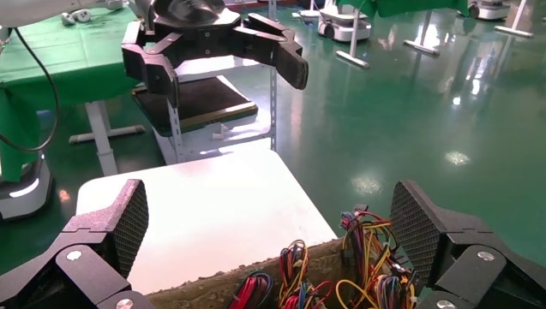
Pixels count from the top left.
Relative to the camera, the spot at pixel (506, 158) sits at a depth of two hundred forty-one centimetres.
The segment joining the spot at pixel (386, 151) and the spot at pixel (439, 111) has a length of seventy-nine centimetres.
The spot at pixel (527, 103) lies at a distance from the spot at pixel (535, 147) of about seventy-four centimetres.
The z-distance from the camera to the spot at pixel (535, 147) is two hundred fifty-three centimetres.
